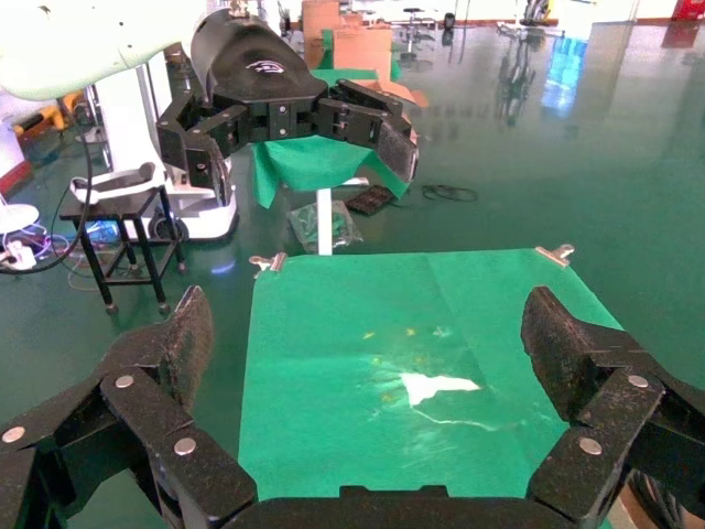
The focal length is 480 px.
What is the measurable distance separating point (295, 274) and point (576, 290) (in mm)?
484

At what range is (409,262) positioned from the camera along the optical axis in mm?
890

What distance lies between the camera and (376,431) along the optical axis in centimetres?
58.3

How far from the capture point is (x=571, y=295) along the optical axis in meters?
0.82

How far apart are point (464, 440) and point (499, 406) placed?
75 mm

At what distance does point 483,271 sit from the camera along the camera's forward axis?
0.87 m

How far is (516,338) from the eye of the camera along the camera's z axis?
2.378 feet

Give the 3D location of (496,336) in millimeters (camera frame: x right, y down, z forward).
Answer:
(215, 108, 727)

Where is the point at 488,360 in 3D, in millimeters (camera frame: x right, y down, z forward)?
(192, 137, 686)

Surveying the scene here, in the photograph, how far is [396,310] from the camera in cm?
77.8

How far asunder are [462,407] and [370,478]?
0.513 ft

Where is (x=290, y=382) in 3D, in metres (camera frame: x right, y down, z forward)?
(-0.085, 0.161, 0.648)

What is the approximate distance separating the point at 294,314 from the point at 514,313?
1.152ft

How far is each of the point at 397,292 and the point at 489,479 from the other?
0.35 meters

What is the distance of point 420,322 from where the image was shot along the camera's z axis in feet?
2.48

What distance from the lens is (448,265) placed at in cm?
88.2

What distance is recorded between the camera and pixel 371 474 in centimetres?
53.4
